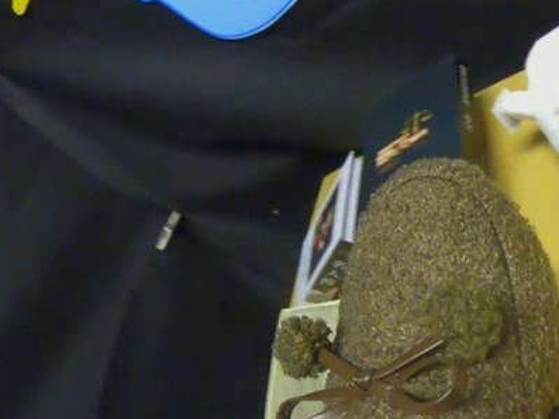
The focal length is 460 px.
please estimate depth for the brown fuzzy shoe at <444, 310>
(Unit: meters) 0.121 meters.
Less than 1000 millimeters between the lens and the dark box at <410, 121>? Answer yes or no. Yes.
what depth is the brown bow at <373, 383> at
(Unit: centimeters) 12.1 centimeters.
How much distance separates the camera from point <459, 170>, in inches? 6.0 inches.
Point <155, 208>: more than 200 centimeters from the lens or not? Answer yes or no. No.
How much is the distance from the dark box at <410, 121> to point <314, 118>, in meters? 0.424 meters.
